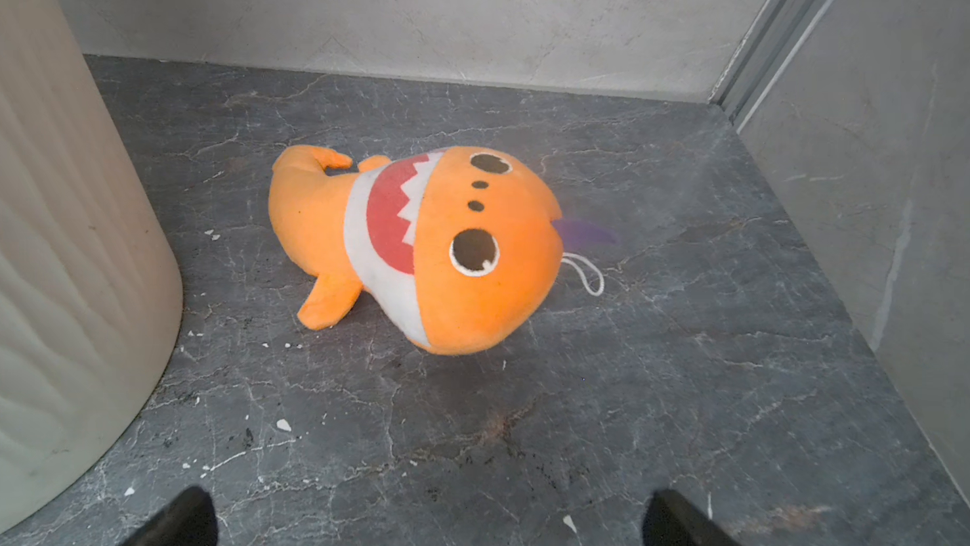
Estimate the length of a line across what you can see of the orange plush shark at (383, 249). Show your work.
Physical span ~ 16.9 cm
Edge pixels: (284, 248), (563, 252)
Apparent span = sqrt((563 - 284)**2 + (252 - 248)**2) = 279 px
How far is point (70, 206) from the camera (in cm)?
17.4
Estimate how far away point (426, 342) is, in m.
0.233
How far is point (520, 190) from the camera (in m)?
0.229
